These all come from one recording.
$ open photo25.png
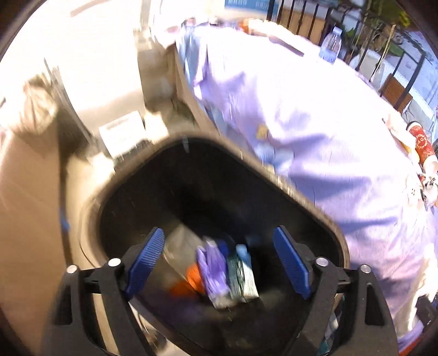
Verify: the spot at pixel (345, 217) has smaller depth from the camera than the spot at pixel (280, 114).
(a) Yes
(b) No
(a)
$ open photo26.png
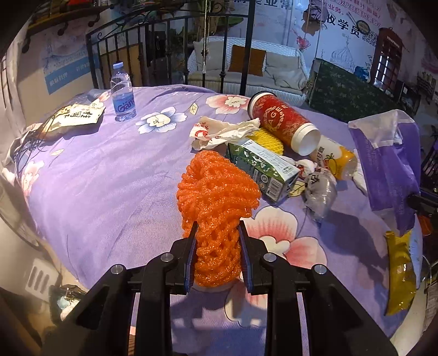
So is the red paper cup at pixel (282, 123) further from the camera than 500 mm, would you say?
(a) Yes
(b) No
(b)
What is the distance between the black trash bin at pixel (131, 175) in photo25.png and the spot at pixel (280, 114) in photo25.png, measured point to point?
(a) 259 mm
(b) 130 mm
(a)
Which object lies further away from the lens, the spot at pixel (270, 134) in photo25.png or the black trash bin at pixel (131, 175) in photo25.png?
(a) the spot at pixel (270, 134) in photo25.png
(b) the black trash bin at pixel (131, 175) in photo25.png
(a)
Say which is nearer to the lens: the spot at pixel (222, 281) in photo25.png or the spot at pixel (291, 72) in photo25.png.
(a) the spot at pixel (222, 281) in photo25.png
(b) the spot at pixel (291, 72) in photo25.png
(b)
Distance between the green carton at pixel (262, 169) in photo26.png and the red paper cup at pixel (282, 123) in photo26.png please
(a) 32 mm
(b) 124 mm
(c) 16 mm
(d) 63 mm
(b)
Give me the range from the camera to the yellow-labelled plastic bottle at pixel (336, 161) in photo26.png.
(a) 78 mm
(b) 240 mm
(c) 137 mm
(b)
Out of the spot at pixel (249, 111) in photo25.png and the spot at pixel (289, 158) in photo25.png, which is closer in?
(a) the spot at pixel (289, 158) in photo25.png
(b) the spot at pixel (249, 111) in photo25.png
(a)
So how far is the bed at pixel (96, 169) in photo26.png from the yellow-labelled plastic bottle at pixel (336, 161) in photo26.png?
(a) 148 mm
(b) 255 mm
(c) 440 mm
(c)
